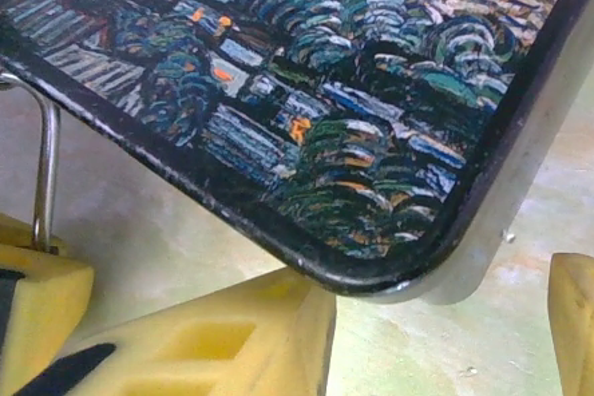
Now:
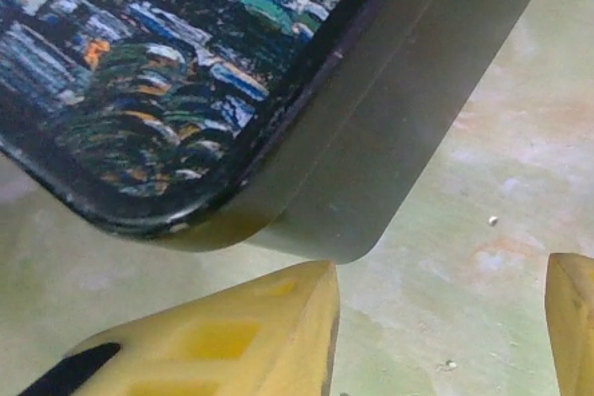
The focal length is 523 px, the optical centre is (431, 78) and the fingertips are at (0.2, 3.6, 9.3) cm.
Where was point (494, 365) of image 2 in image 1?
[512, 372]
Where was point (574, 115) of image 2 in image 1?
[585, 141]
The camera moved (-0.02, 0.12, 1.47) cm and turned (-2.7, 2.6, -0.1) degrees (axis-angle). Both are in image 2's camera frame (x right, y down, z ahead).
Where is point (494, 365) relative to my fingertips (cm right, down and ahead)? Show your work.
Match in image 1: (512, 372)
Lens distortion: small
Without the rotation = (512, 372) rotated by (2.7, -2.6, 0.1) degrees = (486, 339)
Disparity in y = 339 - 365 = -26 px
Pixels from centre = 339 - 78 = 261 px
Depth = (focal length * move down - pixels from centre * move ahead) / disparity = (523 * 0.12 - 261 * 1.47) / (-26) = (62.76 - 383.67) / (-26) = -320.91 / (-26) = 12.3 cm
Right of the camera = (x - centre x) * depth / focal length = (494 - 431) * 12.3 / 523 = 1.5 cm
Down from the camera = (y - centre y) * depth / focal length = (365 - 78) * 12.3 / 523 = 6.7 cm
From the fingertips = (right, down, depth) - fingertips = (1.5, 6.7, 12.3) - (0.2, 3.6, 9.3) = (1.3, 3.1, 3.0) cm
Would closing now pinch that exact spot? no
